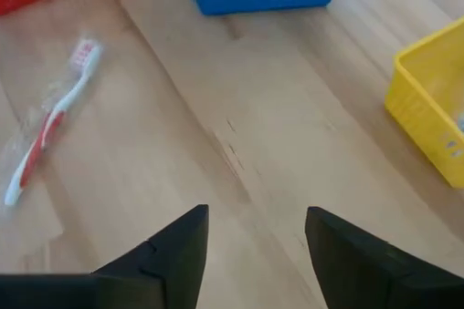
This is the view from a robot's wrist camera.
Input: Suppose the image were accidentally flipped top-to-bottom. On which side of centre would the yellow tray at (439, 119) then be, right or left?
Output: Right
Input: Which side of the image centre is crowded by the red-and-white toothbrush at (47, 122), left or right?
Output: Left
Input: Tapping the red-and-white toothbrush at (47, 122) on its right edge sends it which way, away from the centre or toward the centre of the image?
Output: Away from the centre
